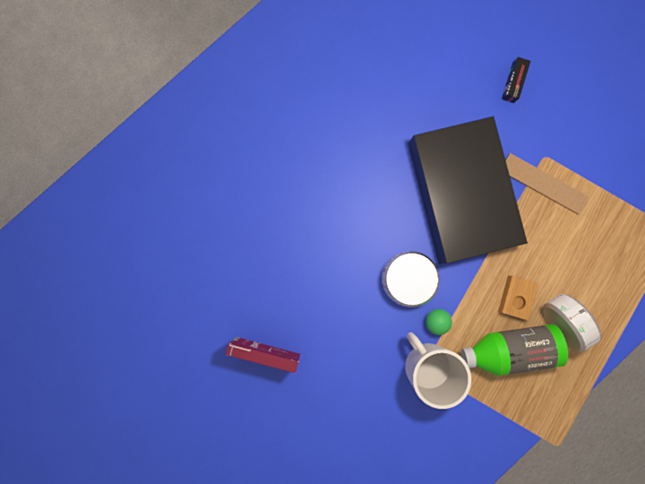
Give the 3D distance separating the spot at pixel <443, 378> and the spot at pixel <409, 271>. Around 0.181m.
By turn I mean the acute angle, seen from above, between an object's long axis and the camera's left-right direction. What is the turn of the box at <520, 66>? Around 72 degrees.
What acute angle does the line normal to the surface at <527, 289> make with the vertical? Around 0 degrees.
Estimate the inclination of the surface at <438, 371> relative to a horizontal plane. Around 0 degrees.
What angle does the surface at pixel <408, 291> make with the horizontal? Around 0 degrees.
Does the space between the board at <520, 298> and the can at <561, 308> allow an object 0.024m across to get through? No.
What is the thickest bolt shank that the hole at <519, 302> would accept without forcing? Around 0.021m.
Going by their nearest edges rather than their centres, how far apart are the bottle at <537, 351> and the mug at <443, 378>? Around 0.011m.
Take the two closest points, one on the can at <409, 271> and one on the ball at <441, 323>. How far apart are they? Around 0.017m.
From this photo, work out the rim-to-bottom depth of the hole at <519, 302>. Around 0.010m.
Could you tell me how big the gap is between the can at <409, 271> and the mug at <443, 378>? Around 0.038m.
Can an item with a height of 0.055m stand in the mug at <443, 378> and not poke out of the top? Yes.
